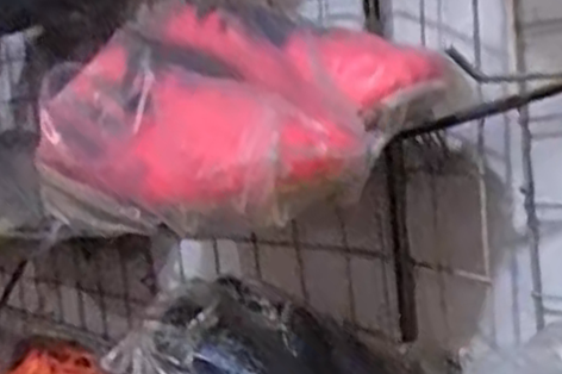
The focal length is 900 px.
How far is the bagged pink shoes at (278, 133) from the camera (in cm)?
49.8
